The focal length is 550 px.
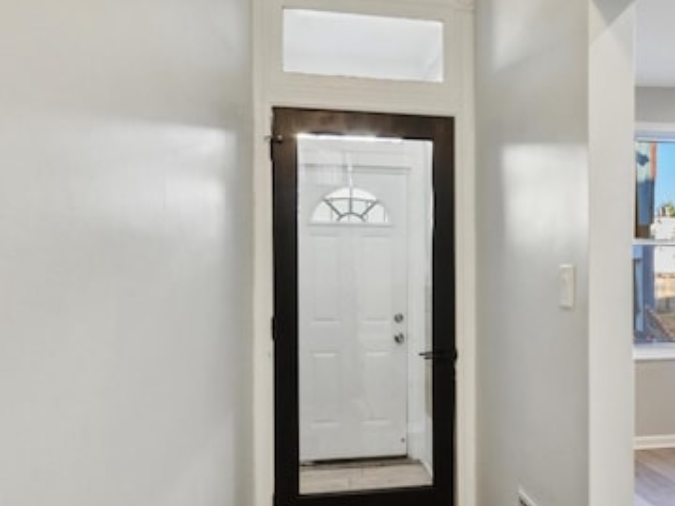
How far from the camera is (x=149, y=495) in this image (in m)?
1.18

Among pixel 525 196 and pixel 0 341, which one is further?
pixel 525 196

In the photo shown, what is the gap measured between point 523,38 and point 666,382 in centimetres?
327

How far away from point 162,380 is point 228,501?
930 millimetres

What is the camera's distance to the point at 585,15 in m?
1.47

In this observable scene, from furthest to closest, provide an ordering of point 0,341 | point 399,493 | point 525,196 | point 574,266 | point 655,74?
point 655,74 > point 399,493 > point 525,196 > point 574,266 > point 0,341

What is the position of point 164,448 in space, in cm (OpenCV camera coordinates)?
(-37, 44, 129)

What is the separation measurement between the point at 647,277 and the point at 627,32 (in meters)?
3.34

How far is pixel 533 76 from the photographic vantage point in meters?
1.90

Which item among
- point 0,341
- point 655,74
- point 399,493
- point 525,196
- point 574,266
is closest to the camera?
point 0,341

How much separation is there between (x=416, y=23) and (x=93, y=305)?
7.96 ft

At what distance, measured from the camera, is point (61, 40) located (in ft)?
2.85

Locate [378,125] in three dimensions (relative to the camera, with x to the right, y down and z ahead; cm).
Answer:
(22, -63, 278)

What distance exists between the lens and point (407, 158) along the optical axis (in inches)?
110

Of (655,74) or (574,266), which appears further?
(655,74)

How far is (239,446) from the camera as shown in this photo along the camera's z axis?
90.5 inches

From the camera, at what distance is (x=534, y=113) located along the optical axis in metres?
1.87

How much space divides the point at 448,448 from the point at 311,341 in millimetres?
878

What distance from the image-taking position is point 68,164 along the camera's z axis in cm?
88

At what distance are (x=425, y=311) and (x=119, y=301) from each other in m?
1.87

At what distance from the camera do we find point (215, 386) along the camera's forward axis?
1.83m

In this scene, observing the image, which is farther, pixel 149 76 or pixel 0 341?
pixel 149 76

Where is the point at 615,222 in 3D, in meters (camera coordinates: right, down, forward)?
(0.76, -0.08, 1.40)
